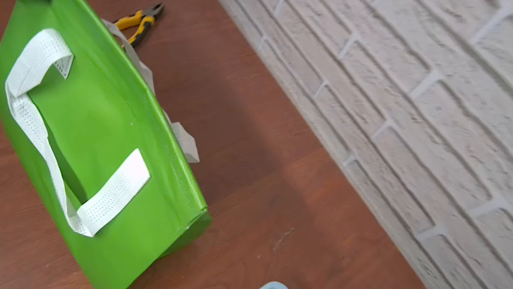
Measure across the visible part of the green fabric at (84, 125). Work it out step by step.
True size ~ 24.5 cm
Opposite edges: (15, 3), (159, 256)
Size in pixels = sqrt((159 - 15)**2 + (256 - 3)**2) = 291 px
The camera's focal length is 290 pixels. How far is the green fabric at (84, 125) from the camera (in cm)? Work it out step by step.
Depth = focal length * true size / size in pixels = 290 * 24.5 / 291 = 24.4 cm
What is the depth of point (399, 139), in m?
0.463
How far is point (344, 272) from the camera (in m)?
0.457
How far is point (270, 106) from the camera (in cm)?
57.3
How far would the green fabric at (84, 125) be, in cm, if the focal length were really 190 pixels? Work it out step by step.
Depth = focal length * true size / size in pixels = 190 * 24.5 / 291 = 16.0 cm
